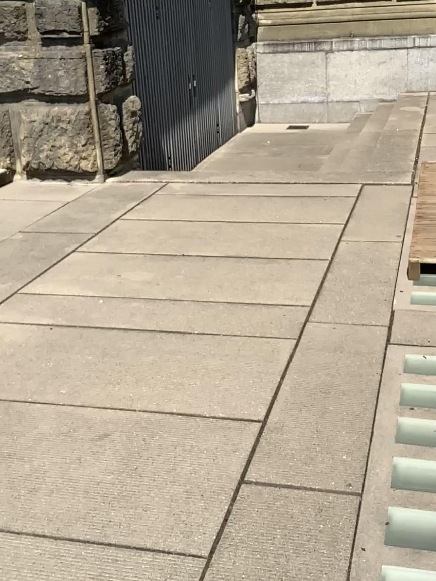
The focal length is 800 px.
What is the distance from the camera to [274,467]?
9.01 ft

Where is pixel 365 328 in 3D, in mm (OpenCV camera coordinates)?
(685, 175, 3749)

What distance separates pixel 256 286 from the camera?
14.2ft

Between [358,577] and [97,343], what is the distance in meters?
1.85

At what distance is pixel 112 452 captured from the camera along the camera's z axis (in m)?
2.87

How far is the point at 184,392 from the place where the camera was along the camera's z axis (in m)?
3.25

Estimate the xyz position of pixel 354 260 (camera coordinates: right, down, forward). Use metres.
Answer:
(0.79, -0.17, 4.64)

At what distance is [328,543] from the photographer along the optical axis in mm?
2382

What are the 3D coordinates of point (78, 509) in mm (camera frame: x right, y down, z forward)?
(-435, 680, 2584)

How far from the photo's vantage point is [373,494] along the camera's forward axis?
8.48 feet

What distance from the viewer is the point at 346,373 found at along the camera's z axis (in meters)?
3.34

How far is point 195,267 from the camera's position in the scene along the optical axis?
4701 mm

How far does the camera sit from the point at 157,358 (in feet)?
11.7
